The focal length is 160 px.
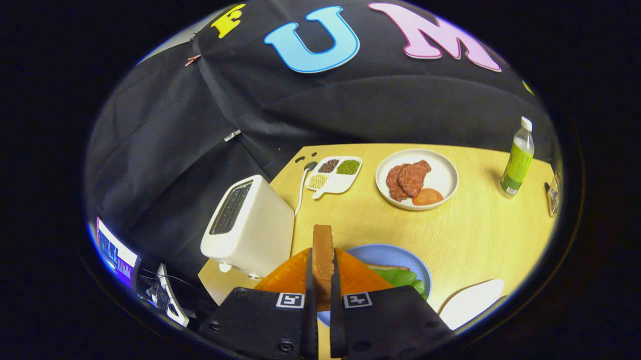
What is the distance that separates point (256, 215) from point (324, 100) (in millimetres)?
499

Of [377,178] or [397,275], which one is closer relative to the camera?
[397,275]

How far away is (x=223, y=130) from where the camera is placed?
30.14 inches

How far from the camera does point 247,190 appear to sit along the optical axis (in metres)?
0.32

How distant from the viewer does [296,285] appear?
8.1cm

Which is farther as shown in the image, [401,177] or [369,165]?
[369,165]

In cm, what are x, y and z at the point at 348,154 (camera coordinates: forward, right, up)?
(57.0, 8.3, 13.0)

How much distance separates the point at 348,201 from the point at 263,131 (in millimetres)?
700

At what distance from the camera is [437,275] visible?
0.19m

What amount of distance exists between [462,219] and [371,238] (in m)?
0.20

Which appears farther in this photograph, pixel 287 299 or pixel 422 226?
pixel 422 226

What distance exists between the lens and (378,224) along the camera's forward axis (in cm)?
32.5

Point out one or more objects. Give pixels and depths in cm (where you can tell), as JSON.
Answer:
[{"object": "divided dish", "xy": [334, 174], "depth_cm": 48.1}, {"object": "white toaster", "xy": [248, 225], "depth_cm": 25.2}, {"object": "wooden table", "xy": [475, 235]}, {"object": "bread slice", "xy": [323, 252], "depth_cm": 11.7}, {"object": "bottle", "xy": [517, 162]}, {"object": "blue plate", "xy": [400, 257], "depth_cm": 23.7}]

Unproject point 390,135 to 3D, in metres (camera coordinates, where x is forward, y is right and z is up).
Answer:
(0.519, 0.230, 0.207)

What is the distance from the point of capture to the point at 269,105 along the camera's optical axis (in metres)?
0.65

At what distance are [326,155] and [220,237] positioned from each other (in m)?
0.50

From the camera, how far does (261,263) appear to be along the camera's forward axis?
0.822 feet

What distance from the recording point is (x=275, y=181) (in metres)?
0.63
